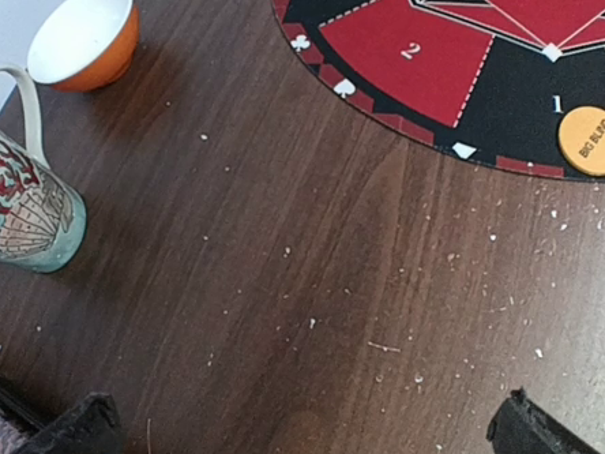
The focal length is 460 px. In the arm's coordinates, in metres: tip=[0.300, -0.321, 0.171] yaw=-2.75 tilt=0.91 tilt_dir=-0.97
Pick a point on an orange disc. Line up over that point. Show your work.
Orange disc: pixel (593, 139)
Spot straight below the gripper: (385, 409)
Error right in the picture ≈ 0.147 m
Error up in the picture ≈ 0.146 m
Picture right, in the arm's axes = (cos(yaw), sin(yaw)) = (cos(-2.75), sin(-2.75)) = (-0.924, -0.382)
Picture up, in the arm's axes = (-sin(yaw), cos(yaw)) = (0.382, -0.924)
Move = error right * picture right + error up * picture up = 0.147 * (-0.924, -0.382) + 0.146 * (0.382, -0.924) = (-0.080, -0.191) m
Goal = tip + move = (0.300, -0.321) + (-0.080, -0.191) = (0.220, -0.512) m
Length of the move = sqrt((-0.080)^2 + (-0.191)^2) = 0.207 m
Lined up already (within 0.02 m)? 0.207 >= 0.02, so no
